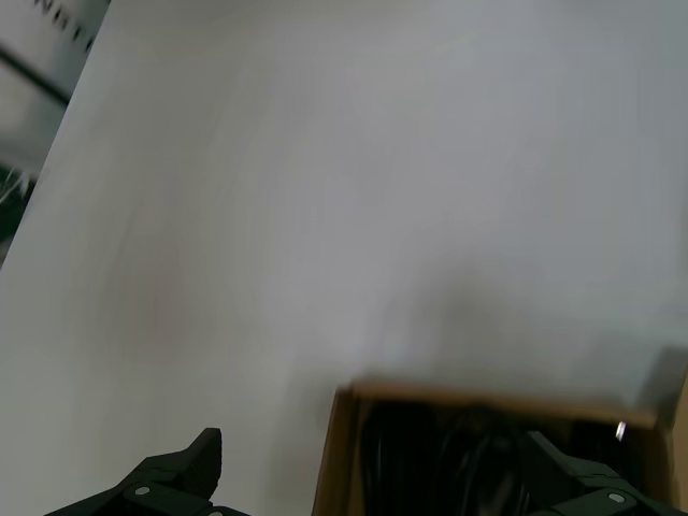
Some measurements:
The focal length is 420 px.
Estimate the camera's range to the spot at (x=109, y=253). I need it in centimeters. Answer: The camera is 37.7 centimeters from the spot at (x=109, y=253).
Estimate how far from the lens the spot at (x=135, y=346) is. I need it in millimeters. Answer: Close to 347 millimeters.
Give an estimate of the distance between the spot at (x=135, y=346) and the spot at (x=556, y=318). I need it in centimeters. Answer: ~33.1 centimeters
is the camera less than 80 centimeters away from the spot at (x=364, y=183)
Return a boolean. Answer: true
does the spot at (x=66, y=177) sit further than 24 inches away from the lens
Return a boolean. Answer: false
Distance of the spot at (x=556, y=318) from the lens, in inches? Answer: 12.0 inches.
